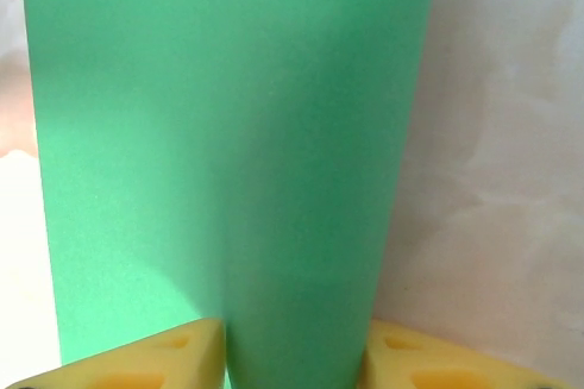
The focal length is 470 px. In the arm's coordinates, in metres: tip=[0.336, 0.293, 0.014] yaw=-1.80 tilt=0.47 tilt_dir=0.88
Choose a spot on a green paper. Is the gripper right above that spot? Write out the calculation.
Green paper: pixel (226, 22)
Spot straight below the gripper: (289, 339)
Error right in the image: about -0.008 m
Error up in the image: about 0.061 m
Image right, in the arm's axes = (cos(yaw), sin(yaw)) = (cos(-1.80), sin(-1.80)) = (-0.227, -0.974)
Image up, in the arm's axes = (-sin(yaw), cos(yaw)) = (0.974, -0.227)
Move = error right * image right + error up * image up = -0.008 * (-0.227, -0.974) + 0.061 * (0.974, -0.227) = (0.061, -0.006) m
Goal = tip + move = (0.336, 0.293) + (0.061, -0.006) = (0.397, 0.287) m
Distance to move = sqrt(0.061^2 + (-0.006)^2) = 0.061 m
Lined up (within 0.02 m)? 0.061 >= 0.02, so no
